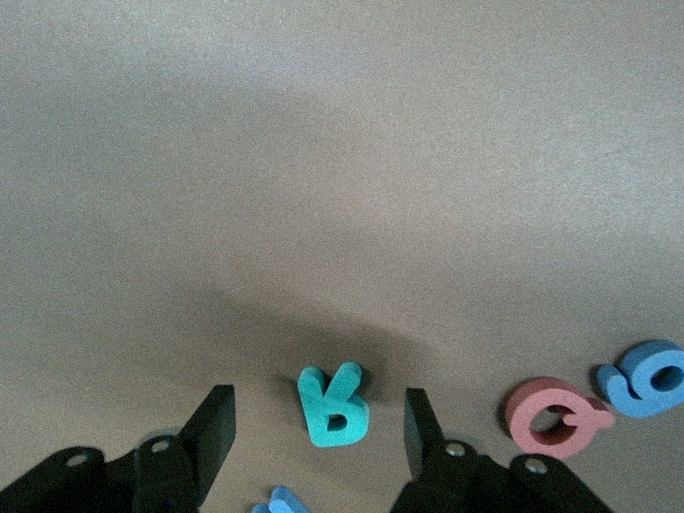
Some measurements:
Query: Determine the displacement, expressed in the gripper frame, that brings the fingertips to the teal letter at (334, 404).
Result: 0.6cm right / 0.5cm up / 0.1cm forward
